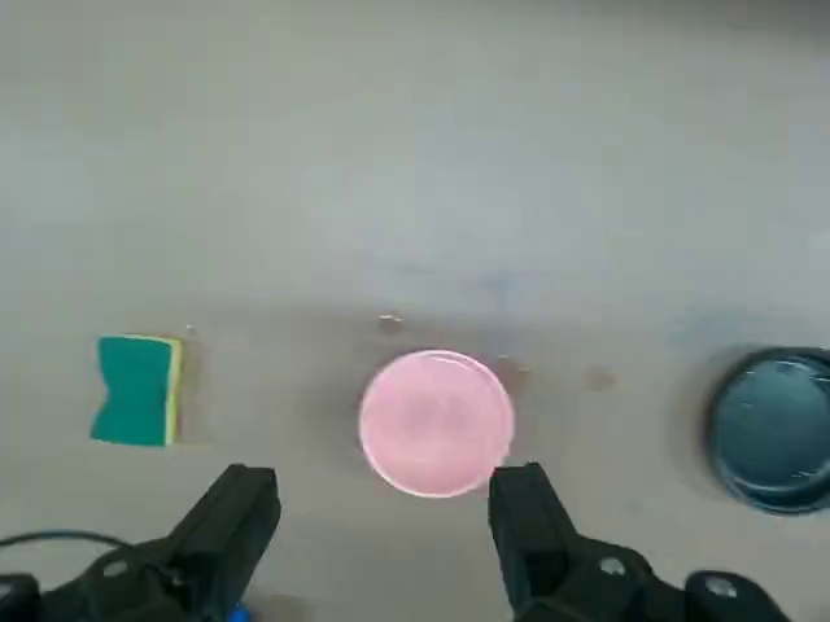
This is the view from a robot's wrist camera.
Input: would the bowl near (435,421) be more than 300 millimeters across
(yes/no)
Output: no
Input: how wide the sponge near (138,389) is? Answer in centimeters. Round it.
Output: My estimate is 7 centimeters.
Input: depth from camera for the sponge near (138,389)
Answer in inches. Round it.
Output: About 19 inches from the camera.
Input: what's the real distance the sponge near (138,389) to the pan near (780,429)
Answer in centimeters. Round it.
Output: Straight line: 63 centimeters.
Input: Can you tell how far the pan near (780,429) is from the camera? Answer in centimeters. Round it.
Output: Estimated at 50 centimeters.
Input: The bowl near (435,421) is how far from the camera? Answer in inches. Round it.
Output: The camera is 19 inches from the bowl near (435,421).
